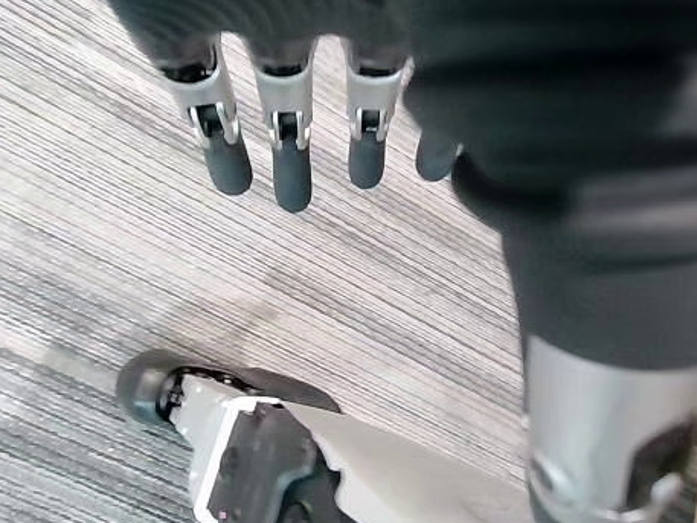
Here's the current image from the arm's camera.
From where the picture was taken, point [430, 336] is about 49 centimetres away.
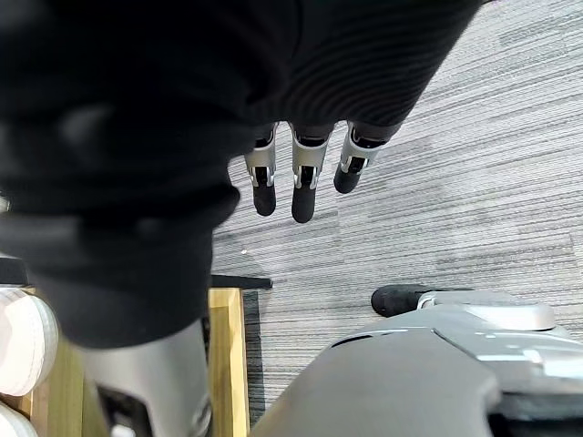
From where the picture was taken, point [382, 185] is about 58 centimetres away.
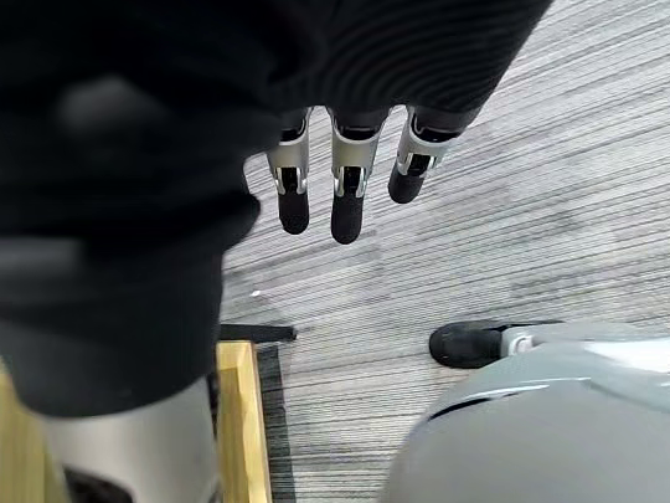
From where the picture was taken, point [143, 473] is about 6 centimetres away.
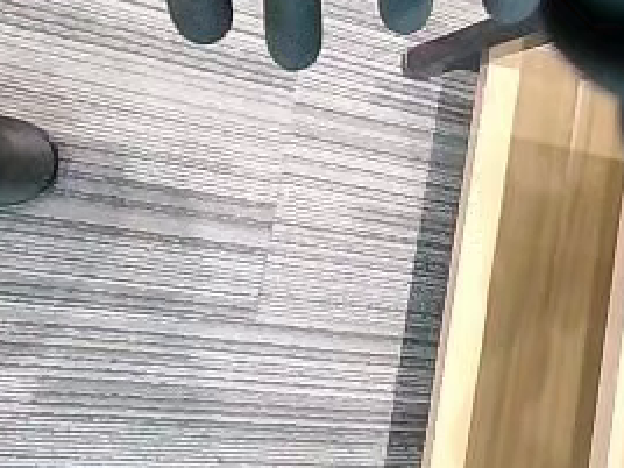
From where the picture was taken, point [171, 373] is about 57 centimetres away.
